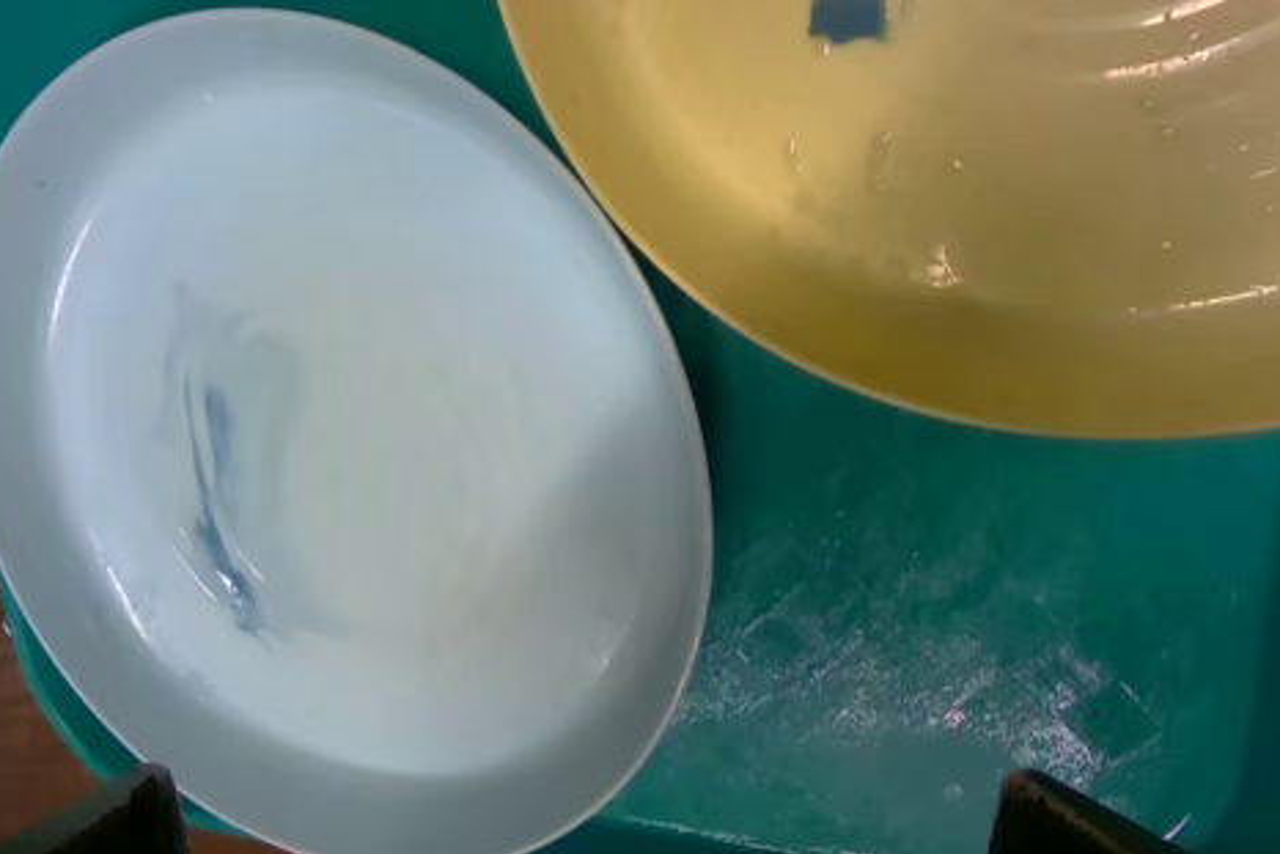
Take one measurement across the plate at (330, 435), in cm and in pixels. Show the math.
Actual size ≈ 18.3 cm
Edges: (79, 65), (580, 816)
Apparent size = √((580 − 79)² + (816 − 65)²) = 903 px
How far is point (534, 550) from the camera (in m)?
0.192
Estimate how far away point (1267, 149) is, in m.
0.128
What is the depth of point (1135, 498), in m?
0.152
